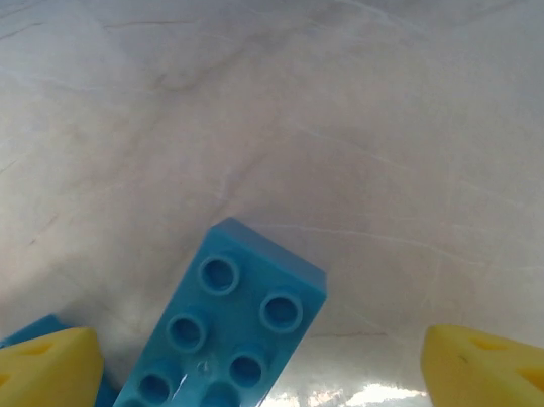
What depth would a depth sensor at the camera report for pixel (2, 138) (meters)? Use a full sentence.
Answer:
The depth of pixel (2, 138) is 0.116 meters.
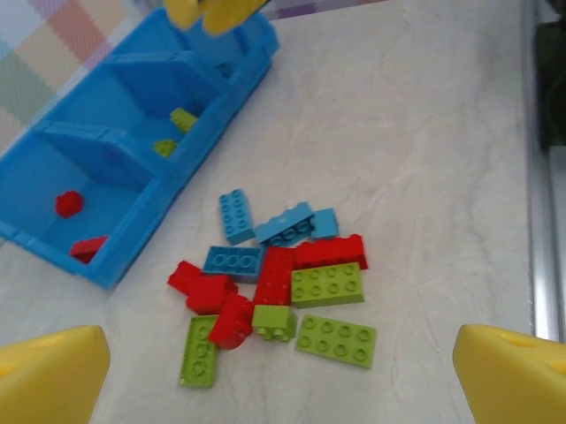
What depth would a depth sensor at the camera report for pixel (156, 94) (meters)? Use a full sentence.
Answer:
The depth of pixel (156, 94) is 0.562 meters.
